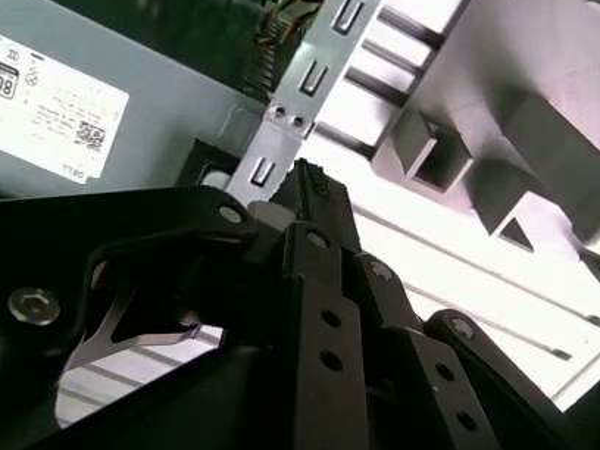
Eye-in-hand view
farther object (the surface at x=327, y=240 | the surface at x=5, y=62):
surface at x=5, y=62
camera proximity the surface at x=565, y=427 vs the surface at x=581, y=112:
surface at x=565, y=427
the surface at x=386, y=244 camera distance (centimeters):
42
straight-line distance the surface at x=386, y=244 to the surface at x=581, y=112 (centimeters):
15
